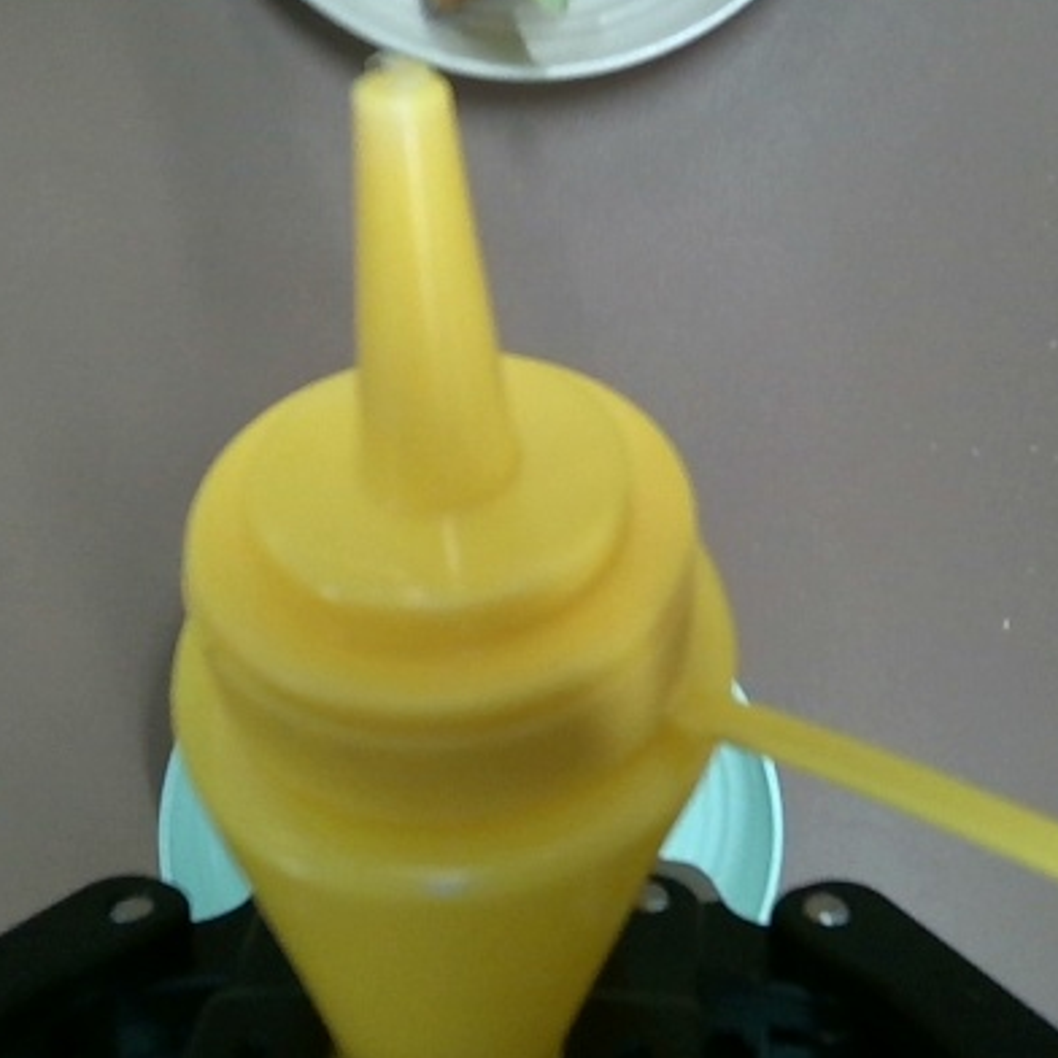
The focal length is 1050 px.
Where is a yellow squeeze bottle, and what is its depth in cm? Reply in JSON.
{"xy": [457, 635], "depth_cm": 7.5}
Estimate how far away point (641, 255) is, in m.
0.33
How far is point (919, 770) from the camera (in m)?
0.35
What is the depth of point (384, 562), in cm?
7.6
